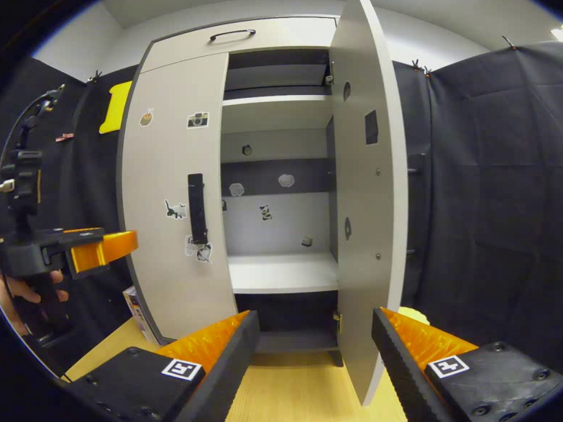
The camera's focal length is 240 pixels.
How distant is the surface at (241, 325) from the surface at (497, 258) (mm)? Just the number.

994

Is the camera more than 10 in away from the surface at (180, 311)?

yes

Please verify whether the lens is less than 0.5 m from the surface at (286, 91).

no

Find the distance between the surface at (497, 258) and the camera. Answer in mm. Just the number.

590

